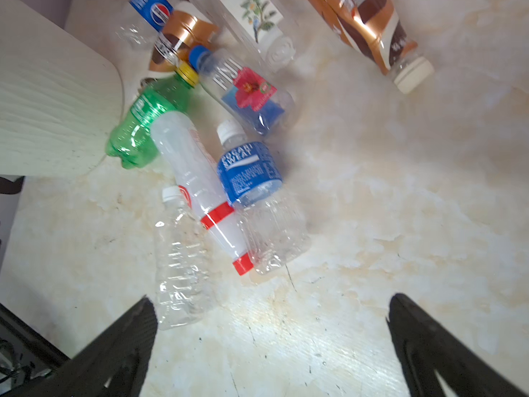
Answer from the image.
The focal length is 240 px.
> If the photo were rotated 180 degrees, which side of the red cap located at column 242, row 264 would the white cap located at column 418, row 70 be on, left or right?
left
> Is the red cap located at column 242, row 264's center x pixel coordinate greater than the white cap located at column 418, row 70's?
no
